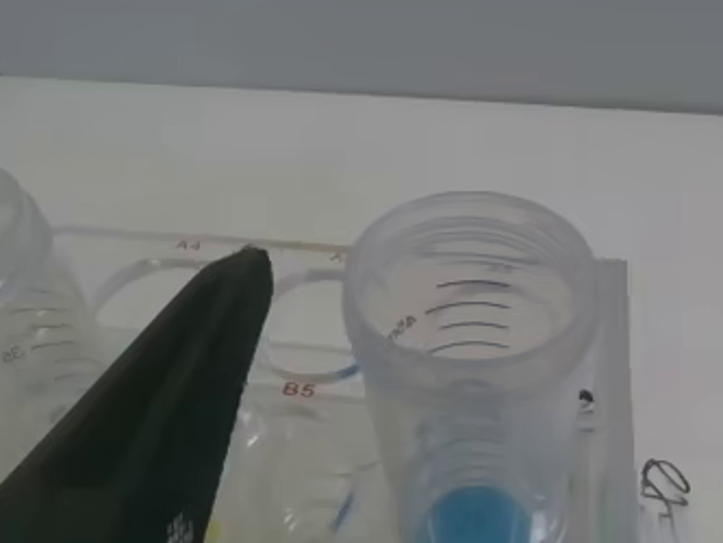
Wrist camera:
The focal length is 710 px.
What's the camera's distance to pixel (x=205, y=20)? Tell me briefly.
33.7 centimetres from the camera.
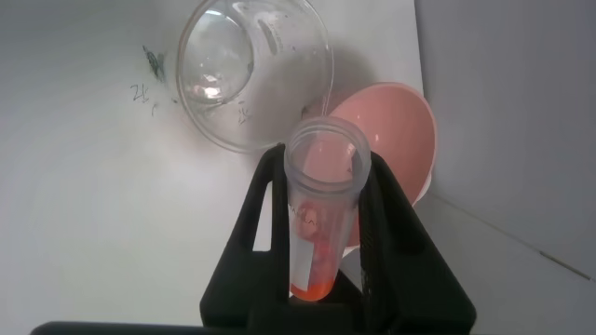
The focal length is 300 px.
What's the camera's distance to pixel (x=407, y=274)? Tell me briefly.
7.3 centimetres from the camera.
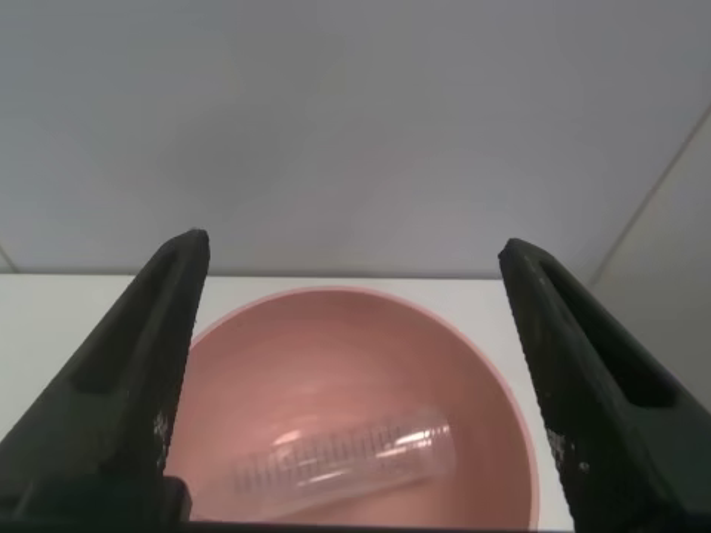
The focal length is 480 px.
What's the camera's distance to pixel (x=584, y=67)? Tell me briefly.
22.5 centimetres from the camera.
